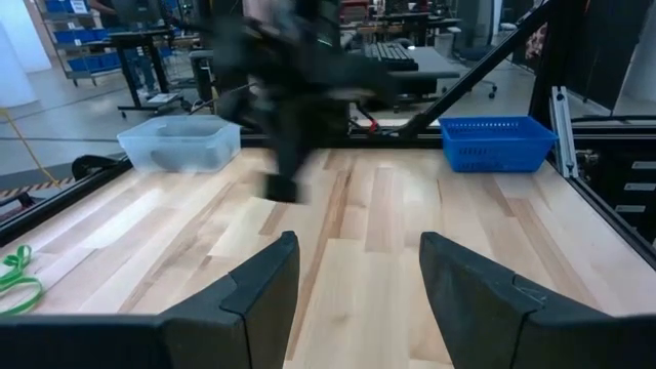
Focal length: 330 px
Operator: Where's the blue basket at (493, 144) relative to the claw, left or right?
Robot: Aligning the TCP with the blue basket at (493, 144) requires a shift to the right.
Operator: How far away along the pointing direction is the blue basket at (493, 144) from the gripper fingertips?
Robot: Along the gripper's pointing direction, the blue basket at (493, 144) lies ahead of the fingertips by 0.374 m.
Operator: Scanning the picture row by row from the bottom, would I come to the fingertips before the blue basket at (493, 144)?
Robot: Yes.
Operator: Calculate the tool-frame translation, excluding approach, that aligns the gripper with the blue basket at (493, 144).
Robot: Aligning the claw with the blue basket at (493, 144) in the end effector's frame takes 0.223 m to the right and 0.048 m down.
